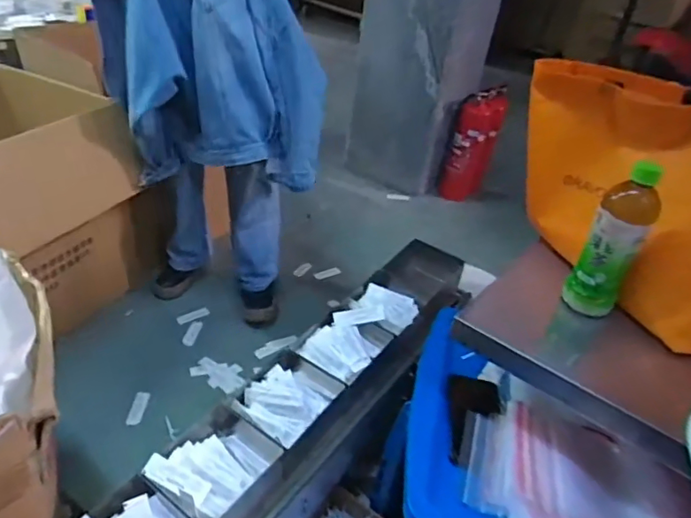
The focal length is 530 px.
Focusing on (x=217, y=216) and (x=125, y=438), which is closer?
(x=125, y=438)

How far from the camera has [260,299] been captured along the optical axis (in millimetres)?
1582

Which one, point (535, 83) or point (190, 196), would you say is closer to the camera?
point (535, 83)

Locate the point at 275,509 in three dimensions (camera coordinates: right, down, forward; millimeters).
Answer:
(-117, 416, 881)

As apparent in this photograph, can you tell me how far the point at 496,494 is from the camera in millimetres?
674

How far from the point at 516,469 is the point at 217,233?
1.29m

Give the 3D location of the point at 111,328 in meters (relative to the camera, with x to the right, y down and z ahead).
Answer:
(-0.654, 0.193, 1.467)

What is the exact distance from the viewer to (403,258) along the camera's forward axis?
1280 mm

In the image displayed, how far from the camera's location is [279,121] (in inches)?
51.52

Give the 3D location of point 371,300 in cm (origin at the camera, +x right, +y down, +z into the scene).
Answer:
(4.9, 8.0, 103.7)

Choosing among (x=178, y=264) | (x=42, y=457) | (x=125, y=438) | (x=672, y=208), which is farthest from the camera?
(x=178, y=264)

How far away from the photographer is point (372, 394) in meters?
1.01

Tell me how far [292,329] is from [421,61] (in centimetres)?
123.0

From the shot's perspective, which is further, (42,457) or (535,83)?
(535,83)

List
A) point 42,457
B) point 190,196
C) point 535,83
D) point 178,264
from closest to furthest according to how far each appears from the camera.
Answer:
point 42,457 < point 535,83 < point 190,196 < point 178,264

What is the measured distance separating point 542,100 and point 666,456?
1.622 ft

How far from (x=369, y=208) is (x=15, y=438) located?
1702 mm

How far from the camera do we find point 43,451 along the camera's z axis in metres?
0.60

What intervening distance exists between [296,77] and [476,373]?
81.4 cm

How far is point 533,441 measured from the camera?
0.71 m

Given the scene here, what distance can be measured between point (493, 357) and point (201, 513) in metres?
0.43

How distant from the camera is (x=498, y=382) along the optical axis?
2.798 ft

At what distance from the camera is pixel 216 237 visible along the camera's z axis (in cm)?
171.0
